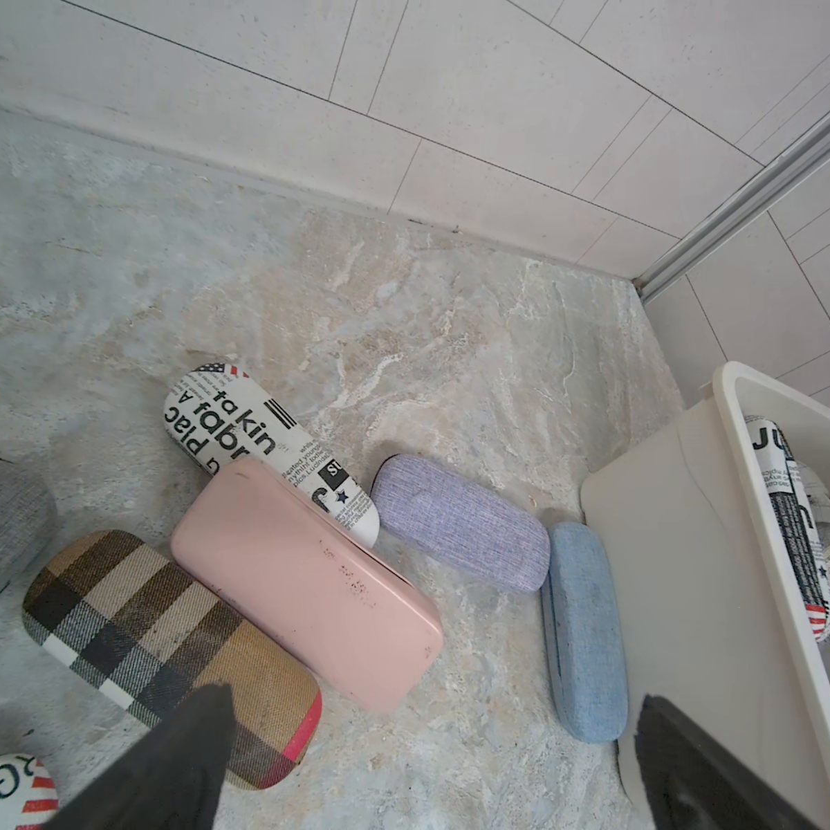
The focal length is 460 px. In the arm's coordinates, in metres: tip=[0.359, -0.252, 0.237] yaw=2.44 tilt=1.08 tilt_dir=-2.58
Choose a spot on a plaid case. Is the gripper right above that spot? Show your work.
Plaid case: pixel (167, 647)
Where the gripper would land: (256, 714)
Offset right in the picture ≈ -0.048 m
Offset up in the picture ≈ 0.027 m
Picture right, in the arm's axes = (cos(yaw), sin(yaw)) = (cos(2.44), sin(2.44)) = (-0.764, 0.645)
Picture up, in the arm's axes = (-sin(yaw), cos(yaw)) = (-0.645, -0.764)
Move = offset right × picture right + offset up × picture up = -0.048 × (-0.764, 0.645) + 0.027 × (-0.645, -0.764) = (0.019, -0.052) m
Goal = tip + move = (0.359, -0.252) + (0.019, -0.052) = (0.378, -0.304) m
Length of the move = √(0.019² + (-0.052)²) = 0.055 m
Lined up (within 0.02 m)? 0.055 ≥ 0.02, so no
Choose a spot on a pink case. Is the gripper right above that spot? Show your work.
Pink case: pixel (304, 583)
Where the gripper would land: (256, 714)
Offset right in the picture ≈ 0.013 m
Offset up in the picture ≈ 0.061 m
Picture right, in the arm's axes = (cos(yaw), sin(yaw)) = (cos(2.44), sin(2.44)) = (-0.764, 0.645)
Picture up, in the arm's axes = (-sin(yaw), cos(yaw)) = (-0.645, -0.764)
Move = offset right × picture right + offset up × picture up = 0.013 × (-0.764, 0.645) + 0.061 × (-0.645, -0.764) = (-0.049, -0.038) m
Goal = tip + move = (0.359, -0.252) + (-0.049, -0.038) = (0.310, -0.290) m
Length of the move = √((-0.049)² + (-0.038)²) = 0.062 m
Lined up (within 0.02 m)? 0.062 ≥ 0.02, so no
